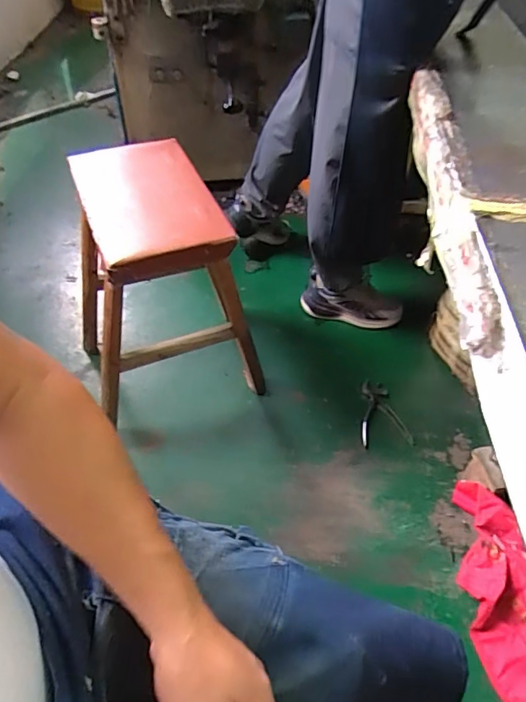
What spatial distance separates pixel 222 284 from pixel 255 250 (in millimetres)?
625

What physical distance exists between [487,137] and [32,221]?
1477mm

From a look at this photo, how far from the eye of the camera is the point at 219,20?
4.545ft

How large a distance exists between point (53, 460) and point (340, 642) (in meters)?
0.303

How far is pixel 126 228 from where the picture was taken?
866 millimetres

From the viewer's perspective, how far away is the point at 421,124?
0.733 metres

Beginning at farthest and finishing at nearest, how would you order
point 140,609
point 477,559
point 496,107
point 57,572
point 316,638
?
point 477,559 → point 496,107 → point 316,638 → point 57,572 → point 140,609

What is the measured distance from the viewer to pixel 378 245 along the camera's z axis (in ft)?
4.478

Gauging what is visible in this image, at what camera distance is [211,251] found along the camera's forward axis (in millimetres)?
848

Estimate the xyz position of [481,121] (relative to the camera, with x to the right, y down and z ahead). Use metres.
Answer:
(0.309, -0.323, 0.712)

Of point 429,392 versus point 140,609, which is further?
point 429,392

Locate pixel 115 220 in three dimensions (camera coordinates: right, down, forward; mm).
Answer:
(-260, -229, 884)

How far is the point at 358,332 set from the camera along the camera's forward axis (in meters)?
1.343

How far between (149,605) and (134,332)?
1.105 m

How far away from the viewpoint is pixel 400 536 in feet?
3.244

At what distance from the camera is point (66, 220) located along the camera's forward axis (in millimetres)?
1646

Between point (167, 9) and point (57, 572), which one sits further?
point (167, 9)

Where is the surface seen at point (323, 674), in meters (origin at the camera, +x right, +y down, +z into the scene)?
(0.053, 0.287, 0.444)

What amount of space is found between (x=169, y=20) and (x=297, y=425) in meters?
1.116

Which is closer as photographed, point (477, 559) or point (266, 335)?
point (477, 559)

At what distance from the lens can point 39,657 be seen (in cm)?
33.9

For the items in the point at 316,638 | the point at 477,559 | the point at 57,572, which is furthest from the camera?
the point at 477,559

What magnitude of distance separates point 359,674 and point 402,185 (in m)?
0.949
